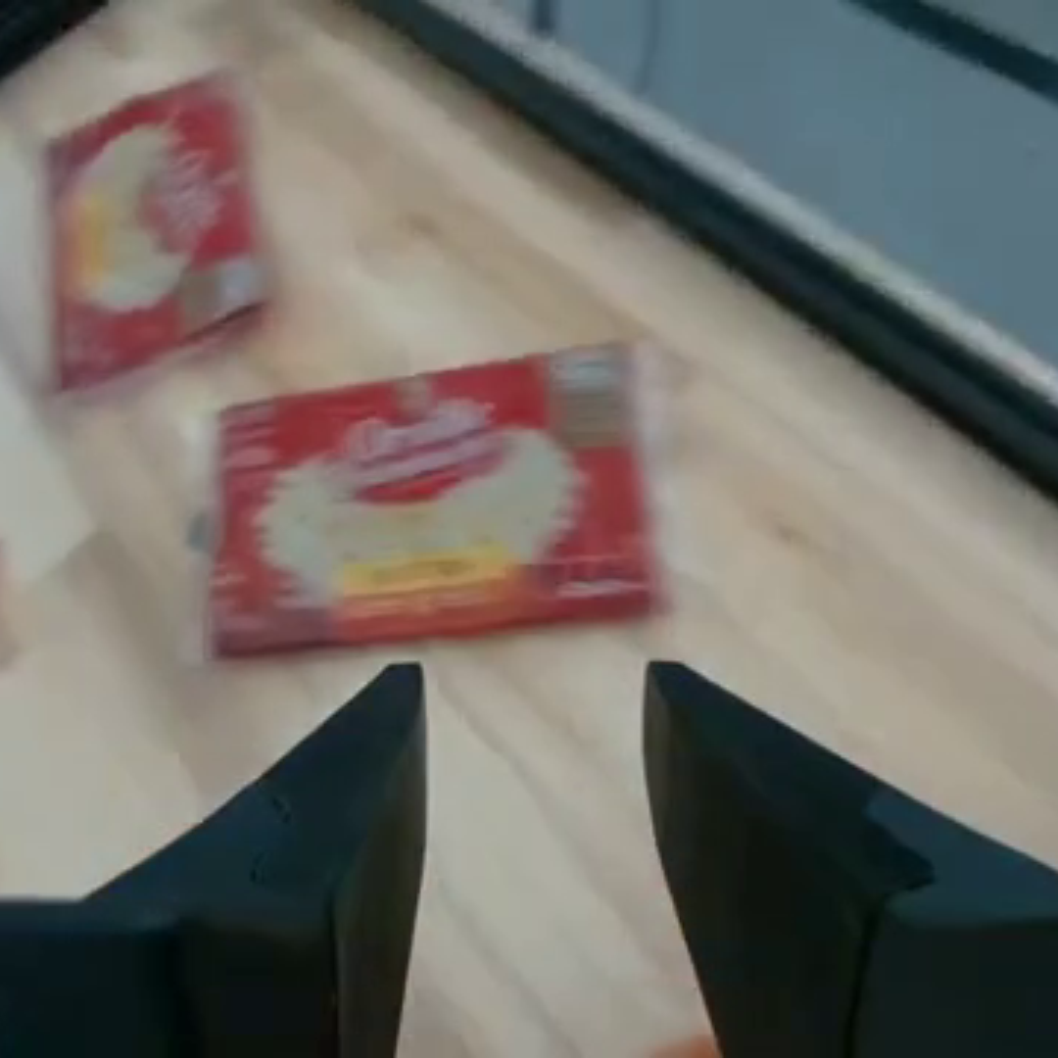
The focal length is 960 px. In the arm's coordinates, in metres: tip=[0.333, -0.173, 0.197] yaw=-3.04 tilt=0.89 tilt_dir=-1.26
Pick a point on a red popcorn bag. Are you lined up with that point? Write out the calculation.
Red popcorn bag: at (433, 498)
Spot straight below the gripper: (666, 918)
Offset right in the picture ≈ -0.067 m
Offset up in the picture ≈ 0.143 m
Picture right, in the arm's axes = (cos(yaw), sin(yaw)) = (cos(-3.04), sin(-3.04)) = (-0.995, -0.101)
Picture up, in the arm's axes = (-sin(yaw), cos(yaw)) = (0.101, -0.995)
Move = offset right * picture right + offset up * picture up = -0.067 * (-0.995, -0.101) + 0.143 * (0.101, -0.995) = (0.081, -0.136) m
New position = tip + move = (0.333, -0.173) + (0.081, -0.136) = (0.414, -0.309) m
Distance to move = sqrt(0.081^2 + (-0.136)^2) = 0.158 m
Lined up (within 0.02 m)? 0.158 >= 0.02, so no
